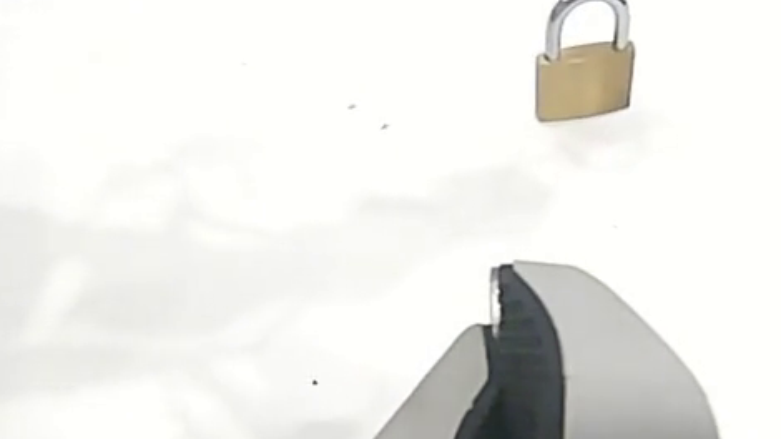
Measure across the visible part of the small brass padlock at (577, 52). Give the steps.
Real size ≈ 4.1 cm
Edges: (542, 52), (633, 52)
Size in the image = 633 - 542 = 91 px
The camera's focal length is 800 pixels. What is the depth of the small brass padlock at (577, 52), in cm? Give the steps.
Depth = focal length * real size / size in the image = 800 * 4.1 / 91 = 36.0 cm
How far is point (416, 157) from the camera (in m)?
0.365
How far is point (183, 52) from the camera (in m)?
0.435
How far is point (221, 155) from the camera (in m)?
0.377
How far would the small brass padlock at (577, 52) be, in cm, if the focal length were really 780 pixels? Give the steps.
Depth = focal length * real size / size in the image = 780 * 4.1 / 91 = 35.1 cm
